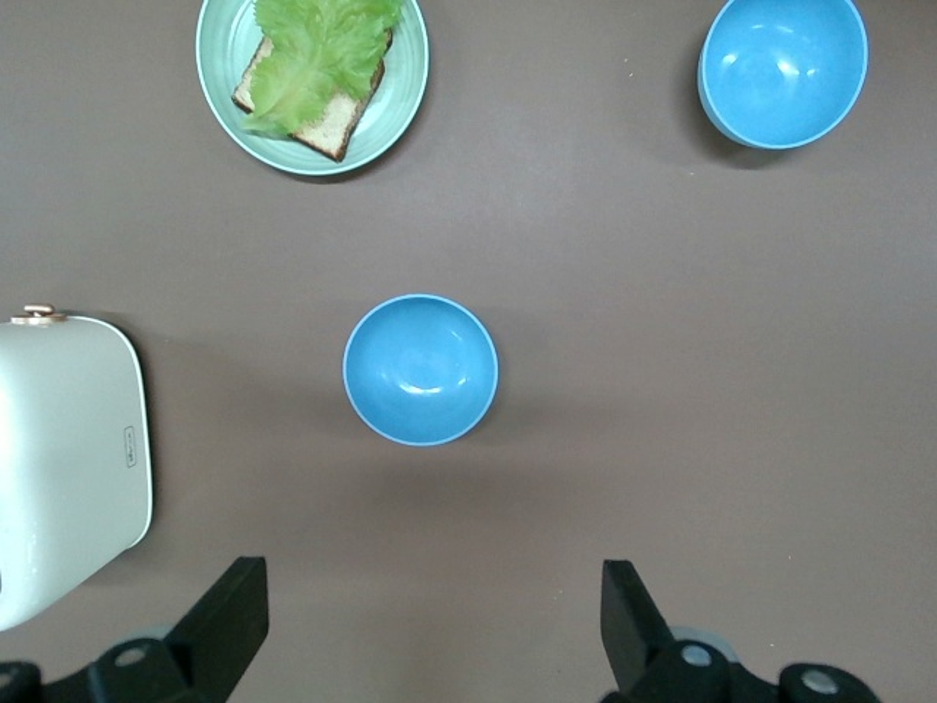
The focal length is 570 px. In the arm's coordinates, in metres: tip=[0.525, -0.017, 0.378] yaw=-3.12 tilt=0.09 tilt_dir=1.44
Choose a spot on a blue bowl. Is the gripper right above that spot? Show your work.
Blue bowl: pixel (420, 359)
Going straight down, the gripper lands at: (467, 355)
Offset right in the image ≈ -0.044 m
Offset up in the image ≈ -0.004 m
Image right, in the arm's axes = (cos(yaw), sin(yaw)) = (cos(-3.12), sin(-3.12)) = (-1.000, -0.022)
Image up, in the arm's axes = (-sin(yaw), cos(yaw)) = (0.022, -1.000)
Move = offset right × image right + offset up × image up = -0.044 × (-1.000, -0.022) + (-0.004) × (0.022, -1.000) = (0.044, 0.005) m
Goal = tip + move = (0.525, -0.017) + (0.044, 0.005) = (0.569, -0.012) m
Distance to move = √(0.044² + 0.005²) = 0.044 m
Lined up (within 0.02 m)? 0.044 ≥ 0.02, so no
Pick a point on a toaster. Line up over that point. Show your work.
Toaster: pixel (76, 479)
Going straight down, the gripper lands at: (467, 355)
Offset right in the image ≈ -0.308 m
Offset up in the image ≈ -0.077 m
Image right, in the arm's axes = (cos(yaw), sin(yaw)) = (cos(-3.12), sin(-3.12)) = (-1.000, -0.022)
Image up, in the arm's axes = (-sin(yaw), cos(yaw)) = (0.022, -1.000)
Move = offset right × image right + offset up × image up = -0.308 × (-1.000, -0.022) + (-0.077) × (0.022, -1.000) = (0.306, 0.084) m
Goal = tip + move = (0.525, -0.017) + (0.306, 0.084) = (0.831, 0.067) m
Distance to move = √(0.306² + 0.084²) = 0.317 m
Lined up to begin with (within 0.02 m)? 0.317 ≥ 0.02, so no
